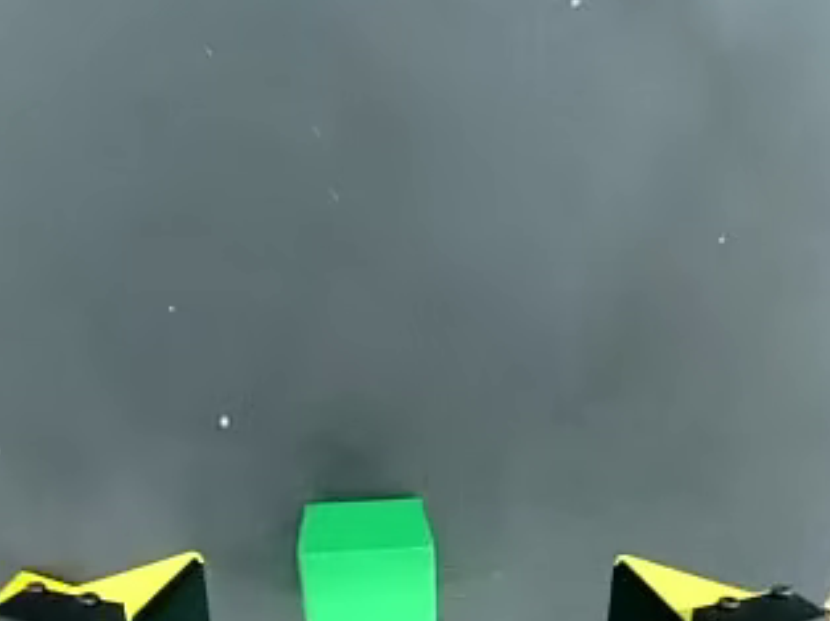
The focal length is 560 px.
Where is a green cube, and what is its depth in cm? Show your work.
Pixel: (366, 553)
Endpoints: (302, 582), (435, 577)
Apparent span = √((435 − 302)² + (582 − 577)²) = 133 px
Physical span ≈ 2.9 cm
Depth = focal length × physical span ÷ apparent span = 560 × 2.9 ÷ 133 = 12.2 cm
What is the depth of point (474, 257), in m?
0.138
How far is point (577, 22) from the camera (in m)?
0.132
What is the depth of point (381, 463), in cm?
14.2
